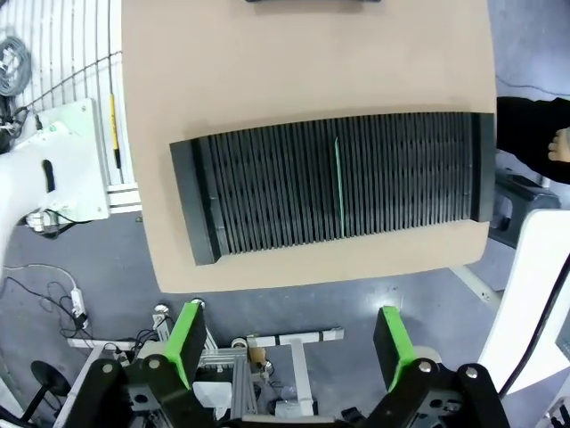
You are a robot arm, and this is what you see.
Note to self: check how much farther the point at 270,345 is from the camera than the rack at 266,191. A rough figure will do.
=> 45 inches farther.
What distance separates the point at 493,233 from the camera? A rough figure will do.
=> The camera is 50 inches from the point at 493,233.
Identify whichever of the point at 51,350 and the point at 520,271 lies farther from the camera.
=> The point at 51,350.
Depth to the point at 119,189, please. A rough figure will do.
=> I'd estimate 23 inches.
